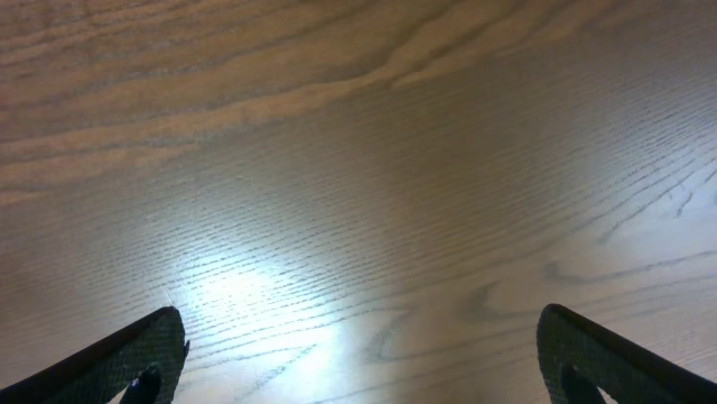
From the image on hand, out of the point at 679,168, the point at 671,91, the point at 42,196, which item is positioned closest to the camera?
the point at 42,196

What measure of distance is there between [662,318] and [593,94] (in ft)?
0.805

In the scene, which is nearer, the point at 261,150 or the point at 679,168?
the point at 261,150

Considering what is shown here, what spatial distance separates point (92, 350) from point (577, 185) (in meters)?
0.329

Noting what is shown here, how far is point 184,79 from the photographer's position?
231 millimetres

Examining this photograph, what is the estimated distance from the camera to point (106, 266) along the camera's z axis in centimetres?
25.8

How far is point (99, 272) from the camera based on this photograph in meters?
0.258

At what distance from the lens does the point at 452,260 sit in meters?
0.300

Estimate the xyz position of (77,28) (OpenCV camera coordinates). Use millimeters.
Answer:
(-165, -102, 214)

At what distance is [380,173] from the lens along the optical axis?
269 millimetres

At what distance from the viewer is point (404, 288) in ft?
0.986

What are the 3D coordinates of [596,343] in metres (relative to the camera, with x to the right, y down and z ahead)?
(0.049, 0.029, 0.072)

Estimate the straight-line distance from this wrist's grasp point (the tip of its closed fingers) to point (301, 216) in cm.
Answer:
18.0

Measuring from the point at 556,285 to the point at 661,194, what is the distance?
11.9cm

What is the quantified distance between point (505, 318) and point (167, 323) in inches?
12.15

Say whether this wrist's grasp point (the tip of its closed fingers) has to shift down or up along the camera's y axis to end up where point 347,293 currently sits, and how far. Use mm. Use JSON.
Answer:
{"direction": "down", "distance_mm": 40}

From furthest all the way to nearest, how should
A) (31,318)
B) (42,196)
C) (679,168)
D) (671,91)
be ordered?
1. (679,168)
2. (671,91)
3. (31,318)
4. (42,196)

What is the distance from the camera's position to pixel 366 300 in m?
0.298

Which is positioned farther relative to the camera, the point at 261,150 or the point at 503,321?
the point at 503,321

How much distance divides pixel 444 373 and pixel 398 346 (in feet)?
0.188

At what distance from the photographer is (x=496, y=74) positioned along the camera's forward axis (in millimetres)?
260

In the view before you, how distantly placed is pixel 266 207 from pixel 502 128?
185 millimetres

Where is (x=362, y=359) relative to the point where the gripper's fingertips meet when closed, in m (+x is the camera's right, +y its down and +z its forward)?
(0.006, 0.103, 0.220)

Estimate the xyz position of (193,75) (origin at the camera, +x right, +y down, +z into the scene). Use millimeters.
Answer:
(-103, -80, 231)

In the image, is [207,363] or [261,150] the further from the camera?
[207,363]

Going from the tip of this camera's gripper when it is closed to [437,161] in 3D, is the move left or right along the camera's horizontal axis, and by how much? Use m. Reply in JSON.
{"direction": "right", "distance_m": 0.062}

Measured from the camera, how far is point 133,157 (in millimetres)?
239
